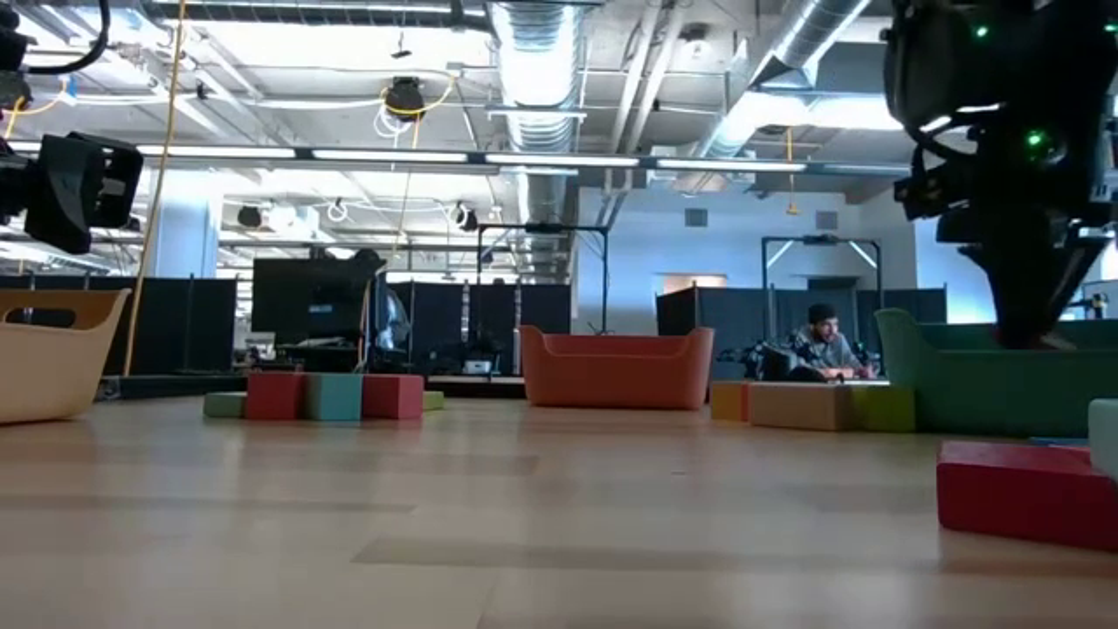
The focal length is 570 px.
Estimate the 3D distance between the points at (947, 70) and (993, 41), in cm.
2.7
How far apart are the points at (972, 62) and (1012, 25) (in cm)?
3.2
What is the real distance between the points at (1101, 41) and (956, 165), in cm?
9.2
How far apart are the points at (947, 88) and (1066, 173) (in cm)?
9.9
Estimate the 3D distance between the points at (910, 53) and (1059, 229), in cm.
13.0
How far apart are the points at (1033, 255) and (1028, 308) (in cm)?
4.5
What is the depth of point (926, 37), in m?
0.332
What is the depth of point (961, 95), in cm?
33.1
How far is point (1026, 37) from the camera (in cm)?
31.8
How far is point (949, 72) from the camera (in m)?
0.317
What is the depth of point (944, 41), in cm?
31.9
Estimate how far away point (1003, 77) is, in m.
0.326
